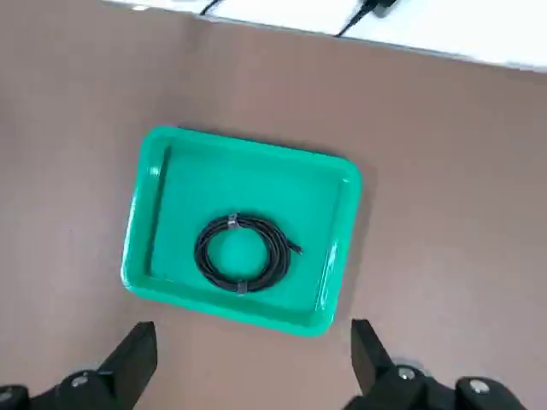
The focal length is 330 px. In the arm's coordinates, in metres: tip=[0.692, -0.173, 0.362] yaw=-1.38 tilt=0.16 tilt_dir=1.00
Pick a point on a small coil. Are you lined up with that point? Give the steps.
Small coil: at (241, 253)
Where the gripper would land: (296, 240)
Gap right in the picture: about -0.087 m
Gap up in the picture: about -0.021 m
Picture right, in the arm's axes = (cos(yaw), sin(yaw)) = (cos(-1.38), sin(-1.38)) = (0.190, -0.982)
Picture up, in the arm's axes = (-sin(yaw), cos(yaw)) = (0.982, 0.190)
Move = gap right * picture right + gap up * picture up = -0.087 * (0.190, -0.982) + (-0.021) * (0.982, 0.190) = (-0.037, 0.081) m
Target = tip + move = (0.692, -0.173) + (-0.037, 0.081) = (0.655, -0.092) m
Length of the move = sqrt((-0.037)^2 + 0.081^2) = 0.089 m
Lined up (within 0.02 m)? 0.089 >= 0.02, so no
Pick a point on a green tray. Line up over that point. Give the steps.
Green tray: at (163, 171)
Where the gripper would land: (296, 240)
Gap right in the picture: about -0.211 m
Gap up in the picture: about 0.110 m
Picture right, in the arm's axes = (cos(yaw), sin(yaw)) = (cos(-1.38), sin(-1.38)) = (0.190, -0.982)
Picture up, in the arm's axes = (-sin(yaw), cos(yaw)) = (0.982, 0.190)
Move = gap right * picture right + gap up * picture up = -0.211 * (0.190, -0.982) + 0.110 * (0.982, 0.190) = (0.068, 0.228) m
Target = tip + move = (0.692, -0.173) + (0.068, 0.228) = (0.760, 0.055) m
Length of the move = sqrt(0.068^2 + 0.228^2) = 0.238 m
Lined up already (within 0.02 m)? 0.238 >= 0.02, so no
